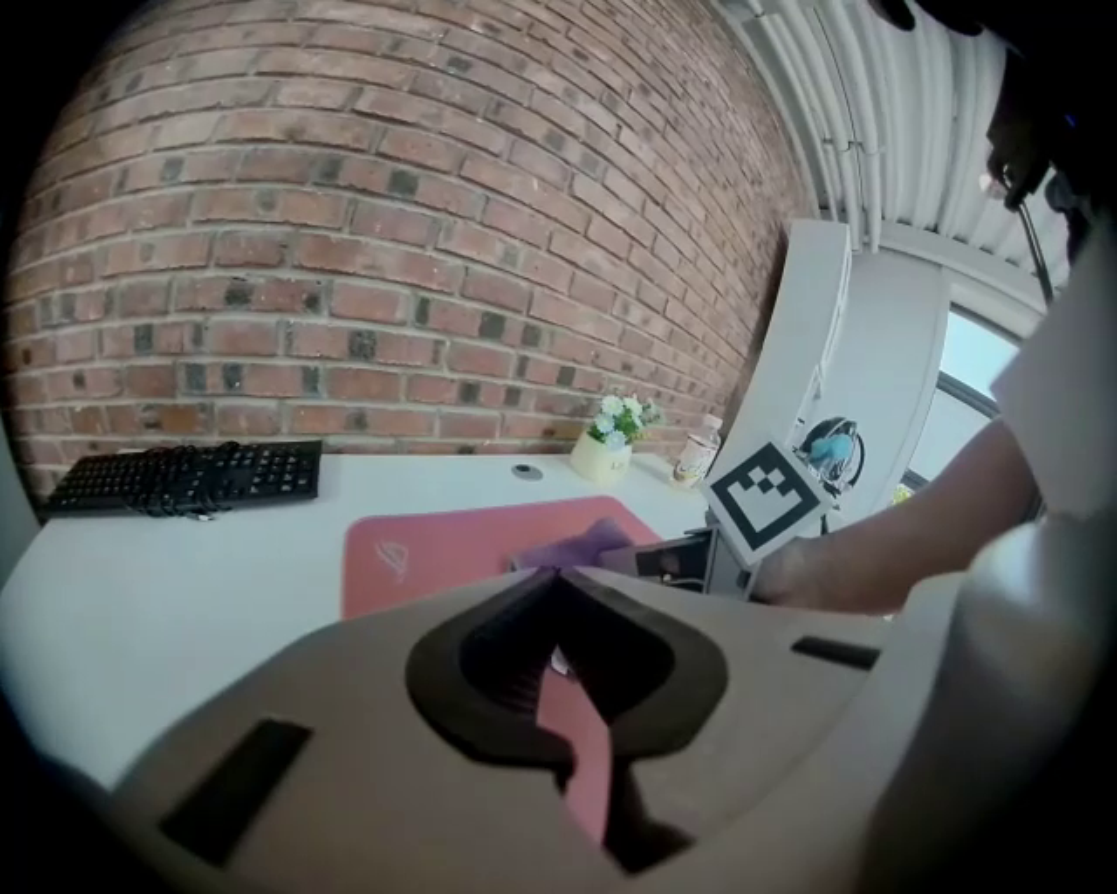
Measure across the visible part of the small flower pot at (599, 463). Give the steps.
Actual span ≈ 10.8 cm
Edge pixels: (574, 452), (625, 469)
Span in pixels = √((625 − 574)² + (469 − 452)²) = 54 px
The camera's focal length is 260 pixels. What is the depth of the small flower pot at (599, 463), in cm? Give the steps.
Depth = focal length × actual span / span in pixels = 260 × 10.8 / 54 = 52.0 cm
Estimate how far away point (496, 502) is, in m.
0.361
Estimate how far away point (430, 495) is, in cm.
33.2
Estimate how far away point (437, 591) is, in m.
0.206
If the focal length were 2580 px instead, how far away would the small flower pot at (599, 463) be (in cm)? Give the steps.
Depth = focal length × actual span / span in pixels = 2580 × 10.8 / 54 = 516.0 cm
